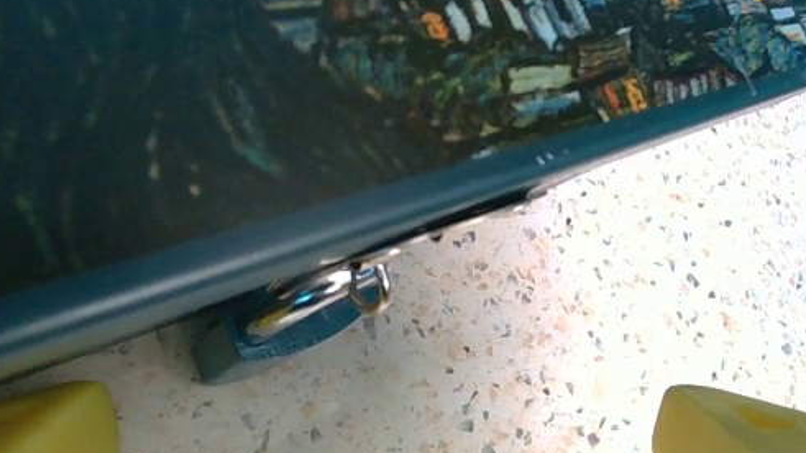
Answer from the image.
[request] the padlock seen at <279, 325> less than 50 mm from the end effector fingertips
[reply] yep
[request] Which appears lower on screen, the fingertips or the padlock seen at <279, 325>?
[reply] the fingertips
